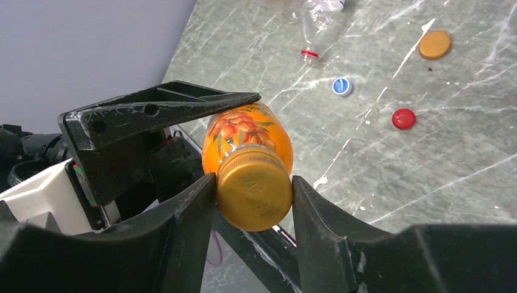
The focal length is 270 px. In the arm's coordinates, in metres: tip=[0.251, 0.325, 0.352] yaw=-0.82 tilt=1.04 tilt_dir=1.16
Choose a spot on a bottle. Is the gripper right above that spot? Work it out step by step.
Bottle: pixel (246, 155)
Spot straight below the gripper: (253, 178)
Offset right in the image ≈ 0.006 m, after correcting for the viewing angle (in raw pixels, the point is left of the landing spot)
Offset up in the image ≈ 0.012 m
Image right, in the arm's axes = (cos(yaw), sin(yaw)) = (cos(-0.82), sin(-0.82)) = (0.682, -0.731)
Image up, in the arm's axes = (-sin(yaw), cos(yaw)) = (0.731, 0.682)
Move = offset right × image right + offset up × image up = 0.006 × (0.682, -0.731) + 0.012 × (0.731, 0.682) = (0.013, 0.004) m
Goal = tip + move = (0.251, 0.325) + (0.013, 0.004) = (0.264, 0.329) m
Length of the move = √(0.013² + 0.004²) = 0.014 m
Lined up (within 0.02 m)? 0.014 < 0.02, so yes
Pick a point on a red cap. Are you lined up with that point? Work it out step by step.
Red cap: pixel (404, 118)
Spot straight below the gripper: (253, 178)
Offset right in the image ≈ 0.042 m
Offset up in the image ≈ 0.069 m
Image right, in the arm's axes = (cos(yaw), sin(yaw)) = (cos(-0.82), sin(-0.82)) = (0.682, -0.731)
Image up, in the arm's axes = (-sin(yaw), cos(yaw)) = (0.731, 0.682)
Move = offset right × image right + offset up × image up = 0.042 × (0.682, -0.731) + 0.069 × (0.731, 0.682) = (0.079, 0.016) m
Goal = tip + move = (0.251, 0.325) + (0.079, 0.016) = (0.330, 0.341) m
Length of the move = √(0.079² + 0.016²) = 0.081 m
Lined up (within 0.02 m)? 0.081 ≥ 0.02, so no
